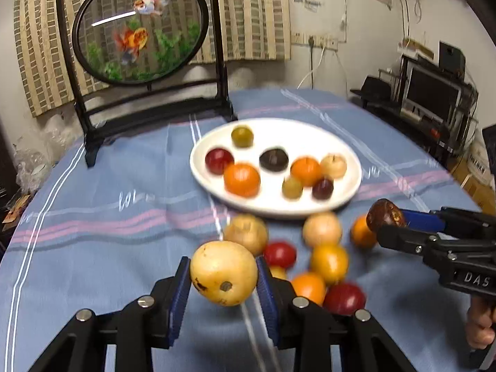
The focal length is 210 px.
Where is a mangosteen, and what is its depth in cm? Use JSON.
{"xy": [386, 215], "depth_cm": 13.2}
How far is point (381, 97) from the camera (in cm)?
87.1
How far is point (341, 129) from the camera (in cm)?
39.9
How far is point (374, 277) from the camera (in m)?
0.174
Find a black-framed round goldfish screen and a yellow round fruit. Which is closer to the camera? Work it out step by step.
Black-framed round goldfish screen: pixel (139, 36), depth: about 31.9 cm
Yellow round fruit: pixel (223, 272), depth: about 10.1 cm
Comparison: 10.1 < 31.9
Closer: yellow round fruit
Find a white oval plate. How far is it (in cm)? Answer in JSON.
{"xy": [343, 199], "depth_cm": 21.5}
